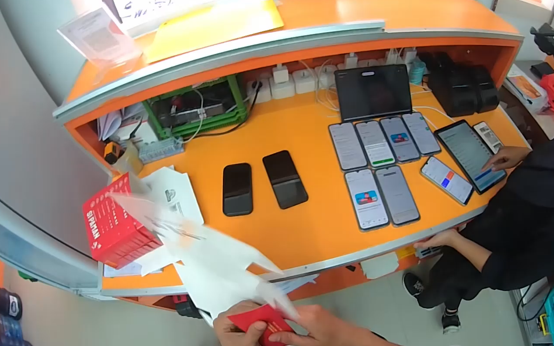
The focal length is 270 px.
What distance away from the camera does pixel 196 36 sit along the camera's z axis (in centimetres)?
61.0

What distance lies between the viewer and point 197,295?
1.382 ft

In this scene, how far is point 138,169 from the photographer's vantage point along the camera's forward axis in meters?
0.763

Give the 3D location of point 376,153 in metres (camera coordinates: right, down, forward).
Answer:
(0.277, -0.052, 0.709)

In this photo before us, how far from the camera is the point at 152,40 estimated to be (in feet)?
2.052

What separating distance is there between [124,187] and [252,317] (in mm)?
489

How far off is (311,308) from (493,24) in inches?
50.55

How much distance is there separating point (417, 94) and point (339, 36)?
1.504ft

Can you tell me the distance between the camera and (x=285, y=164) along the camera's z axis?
728 mm

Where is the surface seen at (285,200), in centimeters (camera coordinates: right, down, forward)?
(2.2, 7.0, 67.6)

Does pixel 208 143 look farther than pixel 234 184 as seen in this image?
Yes

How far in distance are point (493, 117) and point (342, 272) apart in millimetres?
925

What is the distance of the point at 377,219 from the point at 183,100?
66.0 centimetres

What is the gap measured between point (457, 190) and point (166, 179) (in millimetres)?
818

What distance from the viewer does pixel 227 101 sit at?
2.444ft

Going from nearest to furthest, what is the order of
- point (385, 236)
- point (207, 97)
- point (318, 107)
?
1. point (385, 236)
2. point (207, 97)
3. point (318, 107)

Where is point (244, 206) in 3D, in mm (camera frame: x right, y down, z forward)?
(-83, 85, 680)

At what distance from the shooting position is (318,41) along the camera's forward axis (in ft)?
1.770

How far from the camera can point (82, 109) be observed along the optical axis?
0.495 metres

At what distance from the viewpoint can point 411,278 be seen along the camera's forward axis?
1235 millimetres

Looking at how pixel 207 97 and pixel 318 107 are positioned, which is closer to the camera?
pixel 207 97

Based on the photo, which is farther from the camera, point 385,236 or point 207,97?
point 207,97

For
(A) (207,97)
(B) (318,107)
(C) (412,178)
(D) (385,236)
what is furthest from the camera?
(B) (318,107)
